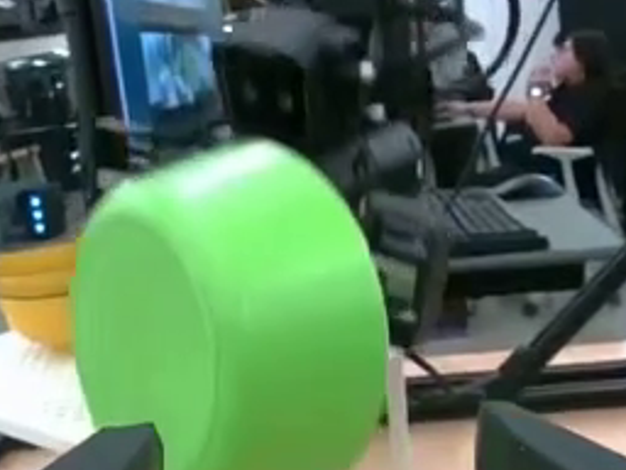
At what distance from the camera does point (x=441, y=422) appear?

30 in

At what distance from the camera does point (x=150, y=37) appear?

47 in

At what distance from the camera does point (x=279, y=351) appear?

8 in

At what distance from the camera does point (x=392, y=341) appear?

13 in

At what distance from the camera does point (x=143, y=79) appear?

45 in

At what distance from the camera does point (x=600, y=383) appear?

31 in

